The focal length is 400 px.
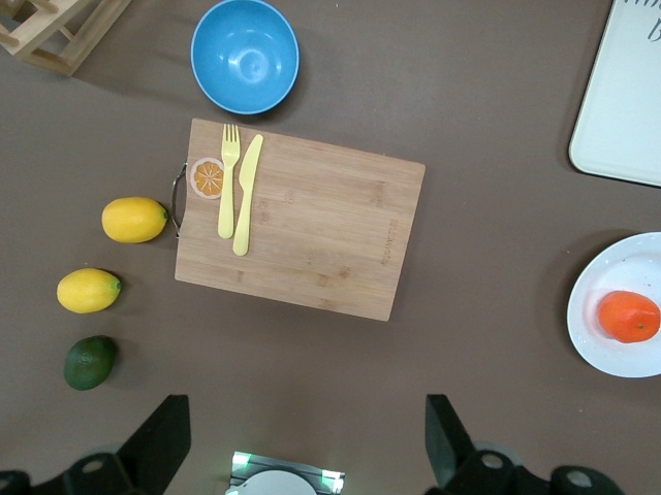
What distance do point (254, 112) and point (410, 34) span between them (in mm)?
234

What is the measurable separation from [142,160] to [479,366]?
1.968 ft

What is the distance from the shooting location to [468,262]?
0.59 metres

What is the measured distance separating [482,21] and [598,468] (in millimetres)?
727

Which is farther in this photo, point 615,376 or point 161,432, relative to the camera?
point 615,376

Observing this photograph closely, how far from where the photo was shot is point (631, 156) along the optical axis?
21.82 inches

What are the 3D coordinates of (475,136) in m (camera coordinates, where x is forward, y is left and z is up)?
(0.558, -0.198, 0.162)

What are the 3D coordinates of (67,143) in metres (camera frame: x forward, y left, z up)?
(0.572, 0.384, 0.156)

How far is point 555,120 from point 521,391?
41.7 centimetres

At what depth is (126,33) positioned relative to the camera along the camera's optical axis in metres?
0.54

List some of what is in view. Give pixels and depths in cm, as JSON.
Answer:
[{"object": "cutting board", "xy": [300, 228], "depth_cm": 57.8}]

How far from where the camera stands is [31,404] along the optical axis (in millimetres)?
667

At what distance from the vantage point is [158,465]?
12.5cm

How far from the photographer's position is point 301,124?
55.9cm

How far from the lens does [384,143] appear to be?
562 millimetres

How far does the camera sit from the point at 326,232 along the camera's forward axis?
0.58 meters

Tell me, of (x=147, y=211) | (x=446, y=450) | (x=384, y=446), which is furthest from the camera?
(x=384, y=446)

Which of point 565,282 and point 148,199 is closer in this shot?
point 148,199
